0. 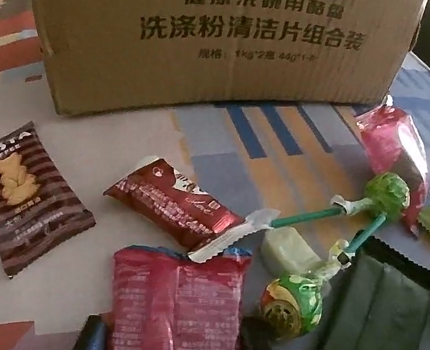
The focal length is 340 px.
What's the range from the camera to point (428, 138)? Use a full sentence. From the viewpoint of this photo, point (428, 138) is 23.3 centimeters away.
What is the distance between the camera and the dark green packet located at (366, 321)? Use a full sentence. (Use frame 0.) Relative to the camera, the dark green packet located at (366, 321) sits at a depth of 11.9 centimeters.
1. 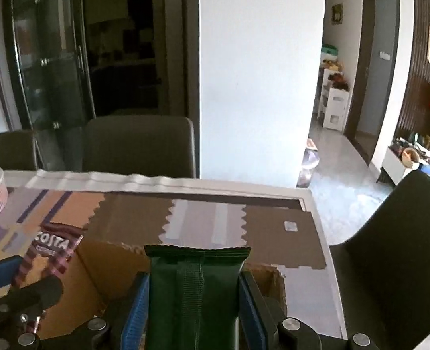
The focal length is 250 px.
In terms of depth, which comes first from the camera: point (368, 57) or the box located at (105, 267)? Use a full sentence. Between point (368, 57) and the box located at (105, 267), the one closer to the camera is the box located at (105, 267).
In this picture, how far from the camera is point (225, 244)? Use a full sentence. The distance from the camera to point (225, 244) is 44.2 centimeters.
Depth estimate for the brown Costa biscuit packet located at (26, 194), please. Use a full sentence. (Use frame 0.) The picture puts the brown Costa biscuit packet located at (26, 194) at a depth of 14.2 centimeters.
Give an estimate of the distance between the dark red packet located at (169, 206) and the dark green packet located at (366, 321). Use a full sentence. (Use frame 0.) Taking depth into account, the dark red packet located at (169, 206) and the dark green packet located at (366, 321) are 9.5 centimeters apart.
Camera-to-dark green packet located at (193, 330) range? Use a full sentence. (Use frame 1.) The distance from the camera to the dark green packet located at (193, 330) is 9.0 centimeters.
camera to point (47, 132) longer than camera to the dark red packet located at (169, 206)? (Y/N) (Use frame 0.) Y
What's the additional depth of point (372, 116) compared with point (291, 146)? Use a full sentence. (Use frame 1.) The extra depth of point (372, 116) over point (291, 146) is 133.3 centimeters.
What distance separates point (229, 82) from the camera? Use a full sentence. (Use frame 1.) The camera sees point (229, 82) at a depth of 120.7 centimeters.
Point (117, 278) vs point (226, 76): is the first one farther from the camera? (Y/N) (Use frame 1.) N
